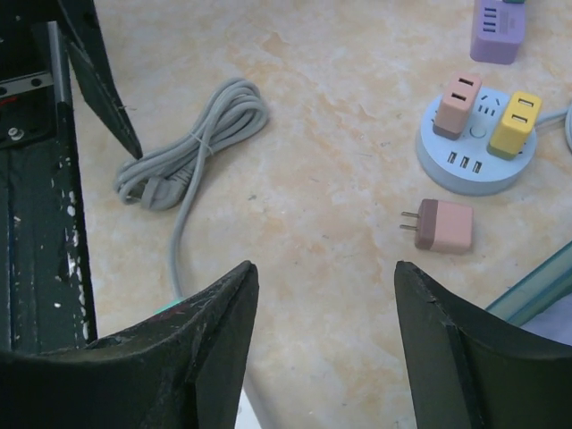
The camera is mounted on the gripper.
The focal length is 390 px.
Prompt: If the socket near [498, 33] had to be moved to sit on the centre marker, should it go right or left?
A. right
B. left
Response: B

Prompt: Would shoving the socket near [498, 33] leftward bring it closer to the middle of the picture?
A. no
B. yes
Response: B

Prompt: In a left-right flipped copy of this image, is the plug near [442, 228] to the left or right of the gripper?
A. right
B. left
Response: B

